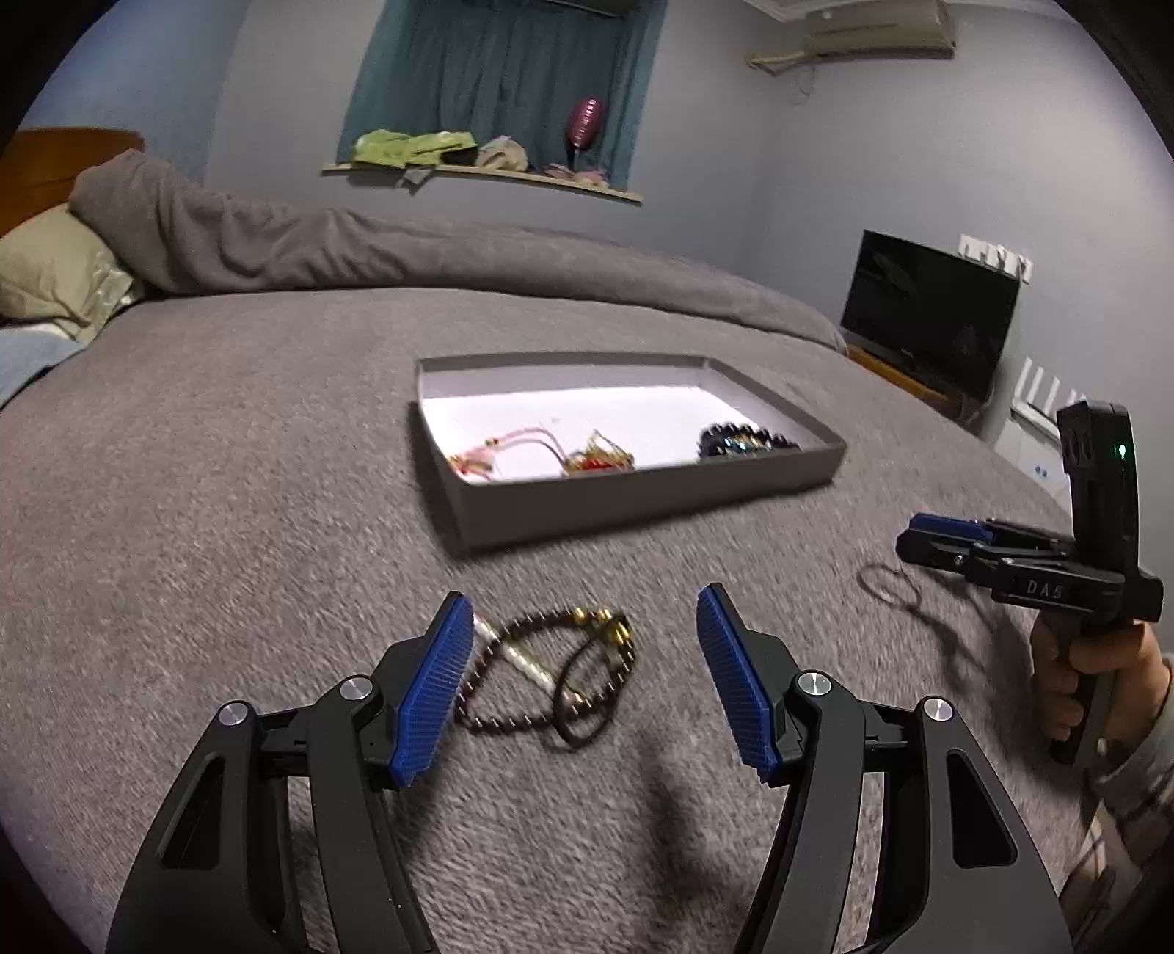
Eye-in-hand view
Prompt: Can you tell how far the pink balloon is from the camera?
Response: Approximately 205.8 centimeters.

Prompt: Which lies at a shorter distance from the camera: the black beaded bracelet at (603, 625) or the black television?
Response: The black beaded bracelet.

